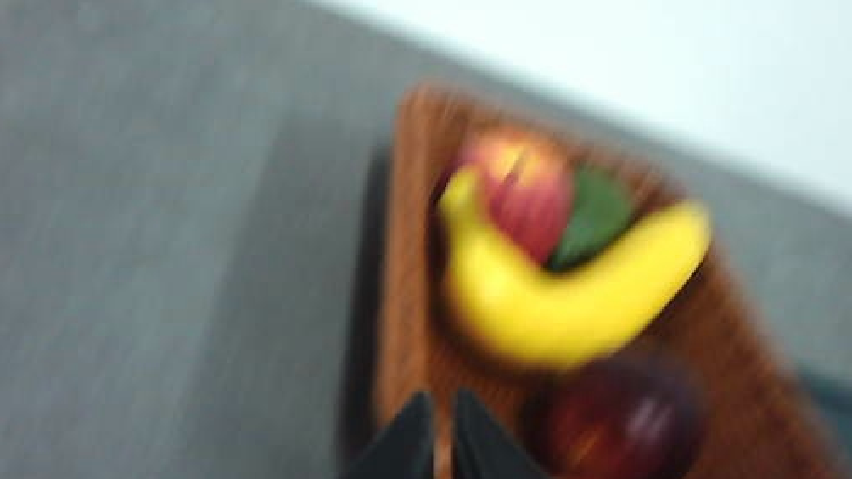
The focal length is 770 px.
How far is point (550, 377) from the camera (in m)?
0.364
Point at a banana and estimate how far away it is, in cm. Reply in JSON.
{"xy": [538, 320], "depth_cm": 33.4}
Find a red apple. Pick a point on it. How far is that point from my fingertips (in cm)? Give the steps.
Where the fingertips would meet: at (450, 414), depth ≈ 12.3 cm
Red apple: at (622, 423), depth ≈ 29.1 cm
Ahead = object depth − fingertip depth = 29.1 − 12.3 = 16.8 cm
Right of the fingertips ≈ 6.6 cm
Down from the fingertips ≈ 4.4 cm
Straight-line distance = √(ahead² + right² + down²) = √(16.8² + 6.6² + 4.4²) = 18.6 cm
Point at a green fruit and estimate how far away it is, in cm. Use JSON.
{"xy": [598, 219], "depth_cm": 42.3}
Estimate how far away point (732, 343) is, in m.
0.382
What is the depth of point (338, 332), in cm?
35.0
